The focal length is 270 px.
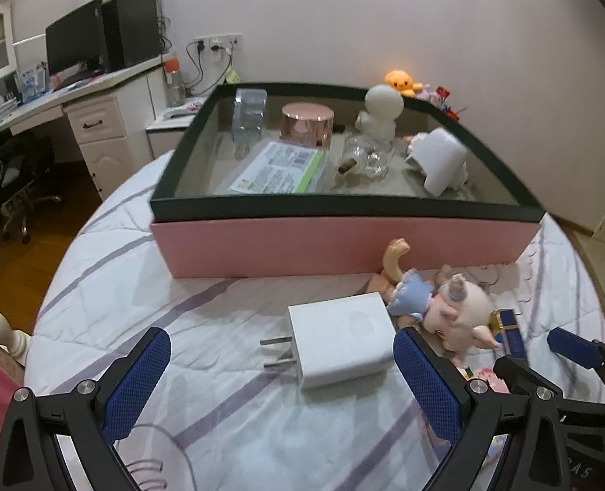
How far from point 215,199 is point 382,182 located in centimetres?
16.7

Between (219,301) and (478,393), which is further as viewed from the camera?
(219,301)

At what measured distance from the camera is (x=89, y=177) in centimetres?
140.9

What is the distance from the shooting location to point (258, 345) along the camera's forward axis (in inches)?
5.09

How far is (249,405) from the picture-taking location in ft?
0.351

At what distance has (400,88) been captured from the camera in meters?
0.991

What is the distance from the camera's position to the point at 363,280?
164 mm

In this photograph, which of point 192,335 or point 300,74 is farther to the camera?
point 300,74

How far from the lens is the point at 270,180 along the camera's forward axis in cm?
16.8

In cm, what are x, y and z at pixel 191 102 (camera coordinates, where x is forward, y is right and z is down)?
(111.9, -53.1, -71.5)

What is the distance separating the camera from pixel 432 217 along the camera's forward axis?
0.459ft

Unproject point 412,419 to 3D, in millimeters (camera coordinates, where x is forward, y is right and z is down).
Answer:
(106, 57, 86)

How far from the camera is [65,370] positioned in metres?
0.096

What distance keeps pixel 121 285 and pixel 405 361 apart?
163 millimetres

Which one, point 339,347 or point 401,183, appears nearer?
point 339,347

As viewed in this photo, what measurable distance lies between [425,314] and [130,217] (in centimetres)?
21.9

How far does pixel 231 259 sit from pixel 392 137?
0.821ft
